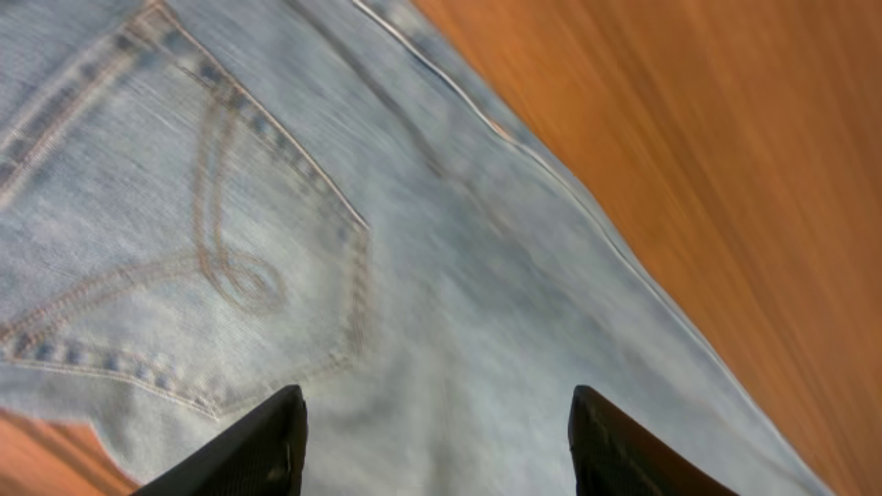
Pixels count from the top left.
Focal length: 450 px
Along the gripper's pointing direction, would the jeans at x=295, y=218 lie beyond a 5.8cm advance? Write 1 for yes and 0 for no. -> 1
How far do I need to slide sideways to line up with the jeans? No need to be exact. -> 7cm left
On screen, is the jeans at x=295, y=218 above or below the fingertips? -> above
